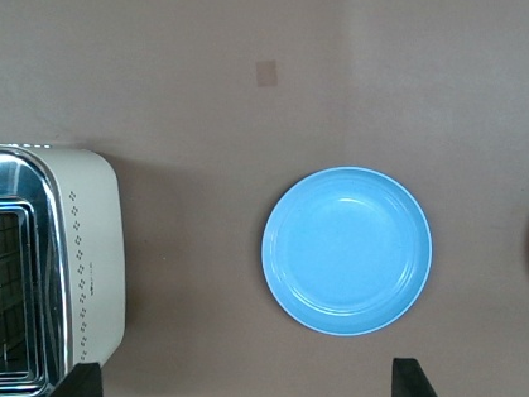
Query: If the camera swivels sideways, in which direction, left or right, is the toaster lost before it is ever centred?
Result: Right
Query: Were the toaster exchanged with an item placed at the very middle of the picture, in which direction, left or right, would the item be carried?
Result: Left
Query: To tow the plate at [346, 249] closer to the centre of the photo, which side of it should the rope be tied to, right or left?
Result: Left
